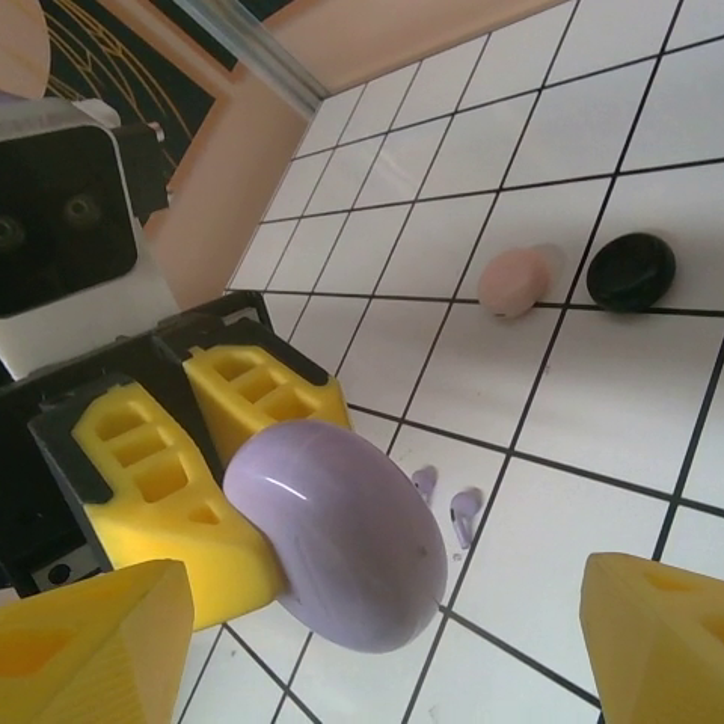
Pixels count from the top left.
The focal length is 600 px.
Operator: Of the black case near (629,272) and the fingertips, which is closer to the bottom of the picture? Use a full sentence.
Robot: The fingertips are nearer the bottom of the picture than the black case near (629,272).
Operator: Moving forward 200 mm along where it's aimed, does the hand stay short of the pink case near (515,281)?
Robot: yep
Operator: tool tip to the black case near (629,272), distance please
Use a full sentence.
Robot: Measured at the fingertips, my distance to the black case near (629,272) is 292 mm.
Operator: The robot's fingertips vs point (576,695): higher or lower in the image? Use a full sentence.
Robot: The robot's fingertips are higher in the image.
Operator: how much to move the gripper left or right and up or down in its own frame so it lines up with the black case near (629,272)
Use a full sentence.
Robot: Aligning the claw with the black case near (629,272) in gripper coordinates takes 141 mm to the right and 28 mm down.
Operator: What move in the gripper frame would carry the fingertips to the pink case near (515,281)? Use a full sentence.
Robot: Using the gripper's own axes, the move from the fingertips to the pink case near (515,281) is 91 mm to the right, 51 mm down and 309 mm forward.
